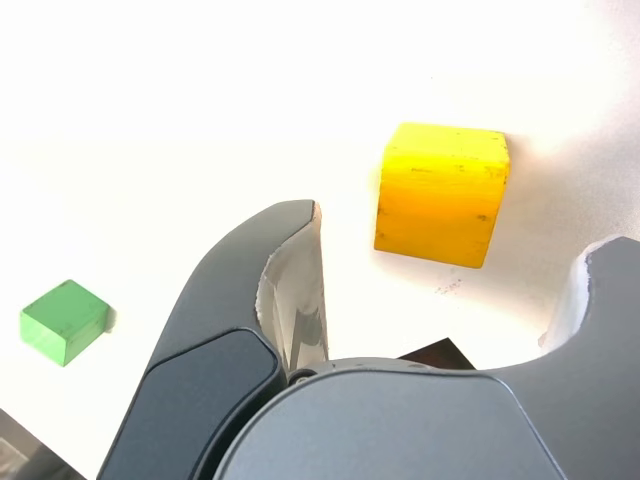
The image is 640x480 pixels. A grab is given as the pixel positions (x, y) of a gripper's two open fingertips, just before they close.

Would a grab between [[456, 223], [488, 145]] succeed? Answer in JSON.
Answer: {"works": false, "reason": "too_narrow"}

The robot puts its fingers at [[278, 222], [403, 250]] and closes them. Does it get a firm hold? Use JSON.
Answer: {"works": false, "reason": "slips"}

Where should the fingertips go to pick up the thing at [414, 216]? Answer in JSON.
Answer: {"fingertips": [[365, 171], [524, 192]]}

